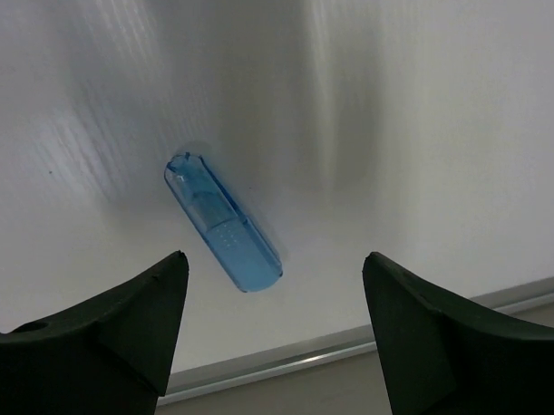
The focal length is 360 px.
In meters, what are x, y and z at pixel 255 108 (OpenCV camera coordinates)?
(-0.009, -0.042, 0.151)

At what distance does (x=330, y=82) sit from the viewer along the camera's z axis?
0.490 ft

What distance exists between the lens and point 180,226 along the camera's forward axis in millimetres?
177

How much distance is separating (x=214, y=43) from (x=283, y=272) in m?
0.12

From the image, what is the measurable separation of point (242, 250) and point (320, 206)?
0.148ft

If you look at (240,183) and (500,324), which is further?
(240,183)

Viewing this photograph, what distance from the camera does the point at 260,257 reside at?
0.596 ft

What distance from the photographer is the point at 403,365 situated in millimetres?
102

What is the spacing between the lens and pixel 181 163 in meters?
0.15

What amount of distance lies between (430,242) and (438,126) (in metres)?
0.07

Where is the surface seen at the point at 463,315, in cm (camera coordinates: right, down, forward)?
(4.3, 2.5, 8.1)

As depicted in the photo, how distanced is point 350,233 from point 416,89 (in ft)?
0.26

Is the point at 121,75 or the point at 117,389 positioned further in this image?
the point at 121,75

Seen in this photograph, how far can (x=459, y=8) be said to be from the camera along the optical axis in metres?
0.14

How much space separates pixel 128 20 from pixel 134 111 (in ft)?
0.11

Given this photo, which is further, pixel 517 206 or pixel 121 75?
pixel 517 206

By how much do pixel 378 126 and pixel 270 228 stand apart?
72 mm

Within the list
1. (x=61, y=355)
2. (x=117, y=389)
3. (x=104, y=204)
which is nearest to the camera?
(x=61, y=355)

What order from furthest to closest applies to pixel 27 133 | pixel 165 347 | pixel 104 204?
pixel 104 204
pixel 27 133
pixel 165 347

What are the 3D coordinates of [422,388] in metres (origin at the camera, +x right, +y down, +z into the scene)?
(0.037, 0.046, 0.089)

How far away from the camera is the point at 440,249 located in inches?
8.15

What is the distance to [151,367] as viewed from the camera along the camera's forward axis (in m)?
0.11

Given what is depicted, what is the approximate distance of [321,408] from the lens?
0.28 metres
